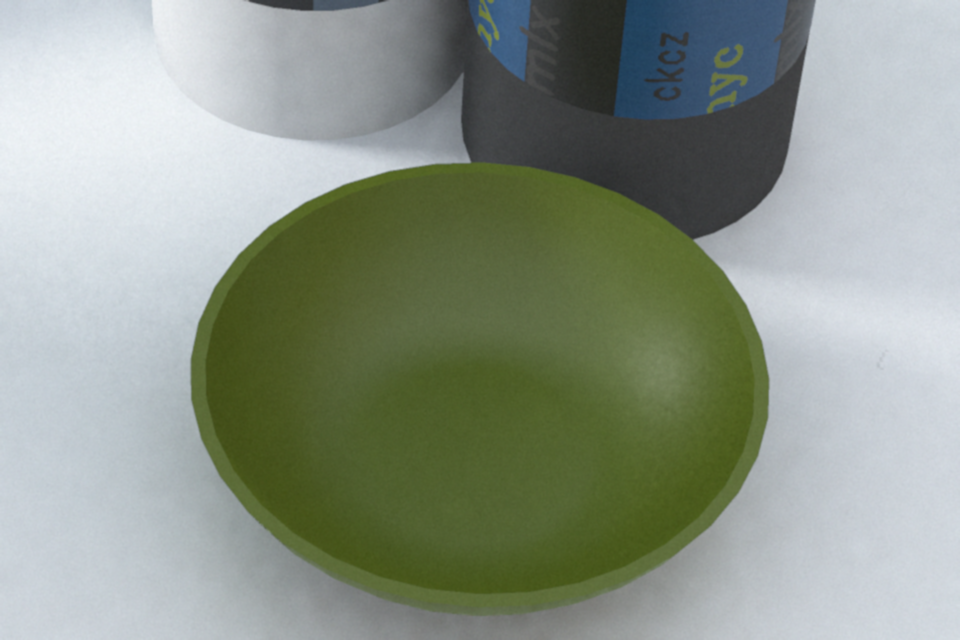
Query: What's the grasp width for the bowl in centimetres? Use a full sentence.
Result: The width across the bowl works out to 11.5 cm.
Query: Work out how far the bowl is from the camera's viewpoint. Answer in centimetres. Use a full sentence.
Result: The camera sees the bowl at a depth of 59.2 cm.
